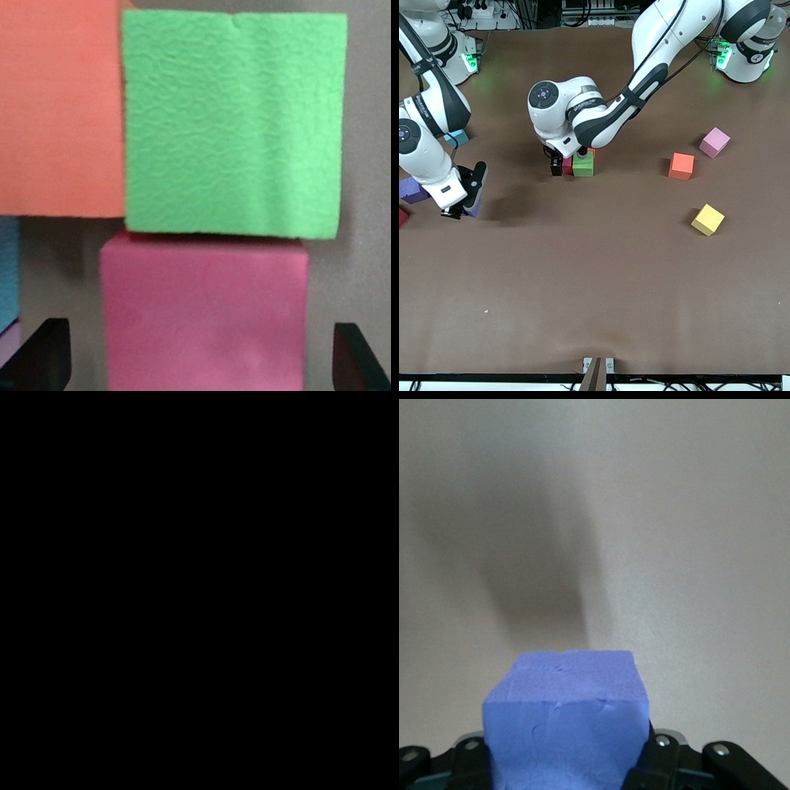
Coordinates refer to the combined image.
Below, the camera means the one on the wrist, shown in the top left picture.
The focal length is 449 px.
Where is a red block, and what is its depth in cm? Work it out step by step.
Position in the image: (204, 338)
Endpoints: (105, 334), (304, 341)
Apparent size = sqrt((304 - 105)**2 + (341 - 334)**2) = 199 px
Physical size ~ 5.8 cm
Depth = focal length * physical size / apparent size = 449 * 5.8 / 199 = 13.1 cm
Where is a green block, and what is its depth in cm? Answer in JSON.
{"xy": [234, 121], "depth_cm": 11.9}
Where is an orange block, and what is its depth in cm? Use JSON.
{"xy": [14, 104], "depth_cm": 11.9}
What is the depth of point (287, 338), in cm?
12.9
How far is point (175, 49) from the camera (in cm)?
11.6
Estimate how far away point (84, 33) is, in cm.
11.6
